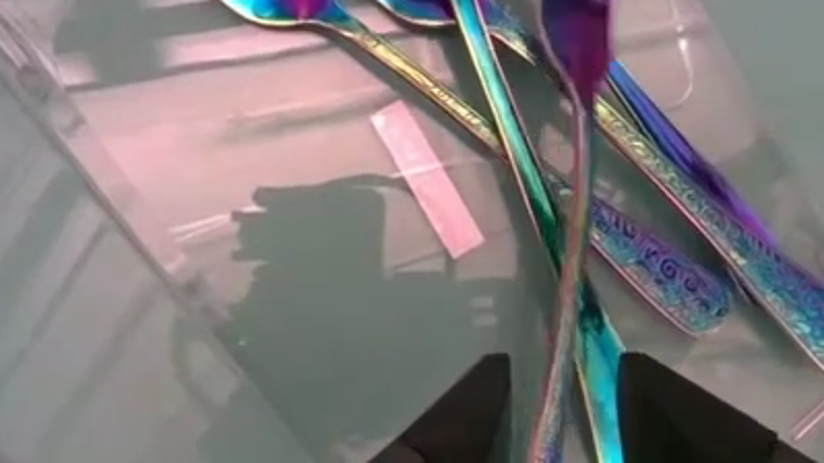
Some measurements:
The slim iridescent utensil at (579, 40) should sit in the middle of the final image. Trimming is not allowed, only adding canvas: which side, left or right?
A. left B. right
B. right
I want a half-size crop that includes the slim iridescent utensil at (579, 40). Which half do I discard, right or left?
A. right B. left
B. left
